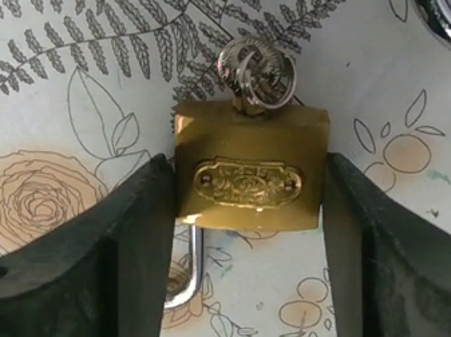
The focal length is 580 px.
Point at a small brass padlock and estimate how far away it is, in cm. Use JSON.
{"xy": [250, 138], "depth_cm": 13.5}
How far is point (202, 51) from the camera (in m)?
0.139
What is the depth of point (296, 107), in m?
0.142
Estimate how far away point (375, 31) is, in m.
0.137
